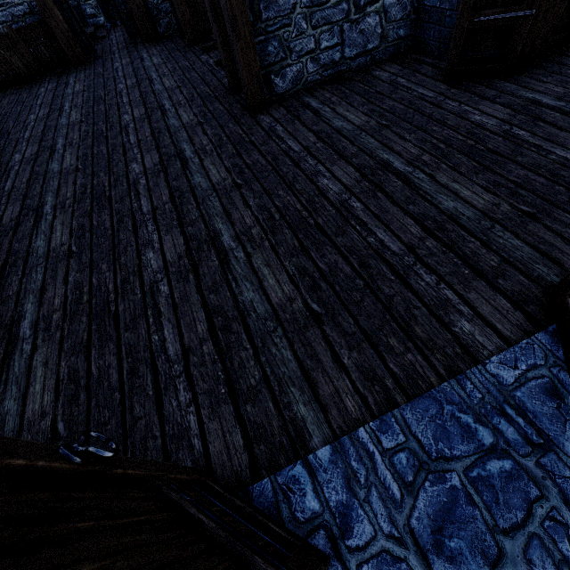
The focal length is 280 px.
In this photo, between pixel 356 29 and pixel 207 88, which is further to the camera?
pixel 207 88

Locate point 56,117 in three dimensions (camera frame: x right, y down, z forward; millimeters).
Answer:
(-4759, -3498, 5938)

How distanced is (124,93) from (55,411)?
6615 millimetres

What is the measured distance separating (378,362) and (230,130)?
392 cm

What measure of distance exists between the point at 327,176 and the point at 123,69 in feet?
24.6

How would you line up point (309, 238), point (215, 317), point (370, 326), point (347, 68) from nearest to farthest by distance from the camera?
point (370, 326)
point (215, 317)
point (309, 238)
point (347, 68)

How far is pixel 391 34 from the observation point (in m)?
4.57

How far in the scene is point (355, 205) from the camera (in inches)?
111

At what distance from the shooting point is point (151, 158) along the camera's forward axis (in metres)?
4.14

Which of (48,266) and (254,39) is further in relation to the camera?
(254,39)

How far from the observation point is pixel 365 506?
147cm

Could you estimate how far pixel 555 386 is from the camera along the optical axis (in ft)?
5.36

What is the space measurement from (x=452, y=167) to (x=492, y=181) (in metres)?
0.39

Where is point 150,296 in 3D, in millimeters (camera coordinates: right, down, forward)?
(-1221, 101, 2578)

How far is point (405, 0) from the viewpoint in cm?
431

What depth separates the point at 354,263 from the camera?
241cm

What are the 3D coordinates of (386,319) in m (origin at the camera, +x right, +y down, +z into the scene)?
(0.74, 0.25, 2.06)

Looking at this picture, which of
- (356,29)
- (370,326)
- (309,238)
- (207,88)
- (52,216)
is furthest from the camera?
(207,88)

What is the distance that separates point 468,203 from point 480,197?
14 centimetres

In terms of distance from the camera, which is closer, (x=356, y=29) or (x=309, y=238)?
(x=309, y=238)

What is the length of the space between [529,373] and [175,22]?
10.9 m

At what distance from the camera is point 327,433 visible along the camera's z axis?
1.70m

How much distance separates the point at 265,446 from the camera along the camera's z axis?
171 centimetres
